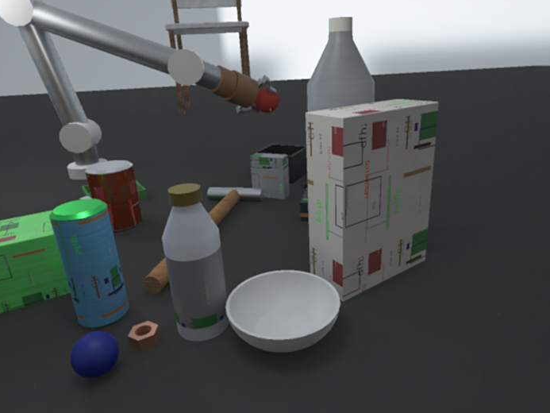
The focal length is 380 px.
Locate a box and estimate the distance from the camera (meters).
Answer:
(369,191), 0.412 meters

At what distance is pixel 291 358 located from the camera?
36.4cm

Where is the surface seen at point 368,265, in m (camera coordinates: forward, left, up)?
(0.447, -0.111, -0.070)

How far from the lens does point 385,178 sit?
0.421 meters

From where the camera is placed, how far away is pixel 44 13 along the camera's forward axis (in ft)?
2.740

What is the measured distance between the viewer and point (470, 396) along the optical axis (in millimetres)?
311

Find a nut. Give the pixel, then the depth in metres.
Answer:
(144, 340), 0.386 metres

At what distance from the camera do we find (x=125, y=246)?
61.0 cm

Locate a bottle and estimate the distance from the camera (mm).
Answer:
(194,266), 365 mm

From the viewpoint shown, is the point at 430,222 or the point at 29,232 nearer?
the point at 29,232

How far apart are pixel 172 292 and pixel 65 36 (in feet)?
2.460

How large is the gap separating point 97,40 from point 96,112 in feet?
5.795

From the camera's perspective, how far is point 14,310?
467mm

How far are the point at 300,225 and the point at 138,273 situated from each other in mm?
262

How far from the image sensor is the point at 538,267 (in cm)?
48.0

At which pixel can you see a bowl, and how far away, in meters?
(282,310), 0.427 meters

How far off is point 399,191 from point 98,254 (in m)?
0.337

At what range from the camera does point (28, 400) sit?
341mm

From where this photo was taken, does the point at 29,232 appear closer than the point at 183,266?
No

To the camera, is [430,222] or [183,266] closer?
[183,266]

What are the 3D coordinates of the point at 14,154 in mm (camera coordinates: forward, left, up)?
(1328, 889, 178)
